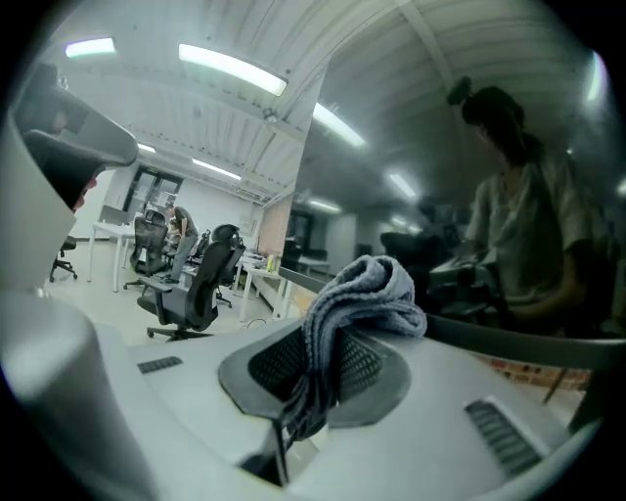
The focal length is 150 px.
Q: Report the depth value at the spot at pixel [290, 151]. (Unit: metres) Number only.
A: 2.46
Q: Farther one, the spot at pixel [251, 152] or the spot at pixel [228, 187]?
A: spot at pixel [228, 187]
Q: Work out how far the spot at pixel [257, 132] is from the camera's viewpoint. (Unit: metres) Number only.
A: 2.04
